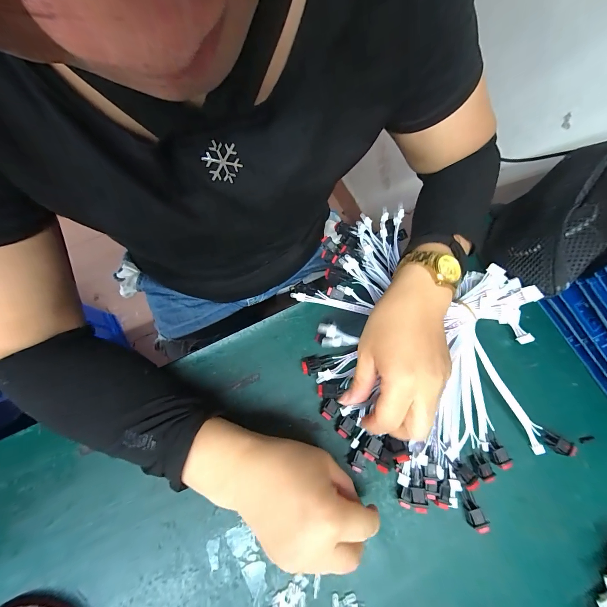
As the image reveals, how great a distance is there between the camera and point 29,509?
0.247 meters

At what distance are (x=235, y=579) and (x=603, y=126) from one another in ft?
2.442

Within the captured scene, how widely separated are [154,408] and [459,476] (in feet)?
0.913

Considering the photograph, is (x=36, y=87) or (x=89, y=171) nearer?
(x=36, y=87)

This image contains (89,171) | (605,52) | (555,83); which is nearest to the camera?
(89,171)

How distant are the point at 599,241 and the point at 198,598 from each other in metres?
0.465

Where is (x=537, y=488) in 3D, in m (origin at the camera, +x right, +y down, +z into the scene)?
(0.225, 0.179, 0.260)

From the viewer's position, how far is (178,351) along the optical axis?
41.7 cm

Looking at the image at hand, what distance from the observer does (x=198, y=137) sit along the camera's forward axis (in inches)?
7.46

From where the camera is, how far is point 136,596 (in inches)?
9.04

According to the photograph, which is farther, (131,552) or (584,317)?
(584,317)

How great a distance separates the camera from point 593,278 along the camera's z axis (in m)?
0.275

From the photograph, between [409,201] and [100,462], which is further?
[409,201]

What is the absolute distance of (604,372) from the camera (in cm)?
28.5

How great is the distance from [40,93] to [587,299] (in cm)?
46.4

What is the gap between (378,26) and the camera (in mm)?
188

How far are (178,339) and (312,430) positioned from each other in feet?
0.849

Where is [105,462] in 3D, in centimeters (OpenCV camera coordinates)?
(-19.1, 15.4, 26.1)

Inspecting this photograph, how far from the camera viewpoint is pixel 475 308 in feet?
0.911

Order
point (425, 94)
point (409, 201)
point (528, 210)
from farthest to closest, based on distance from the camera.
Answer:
point (409, 201) → point (528, 210) → point (425, 94)

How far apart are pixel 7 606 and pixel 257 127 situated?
1.423 feet

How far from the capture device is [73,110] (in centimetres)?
15.5

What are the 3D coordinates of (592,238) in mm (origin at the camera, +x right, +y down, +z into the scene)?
(257, -57, 245)
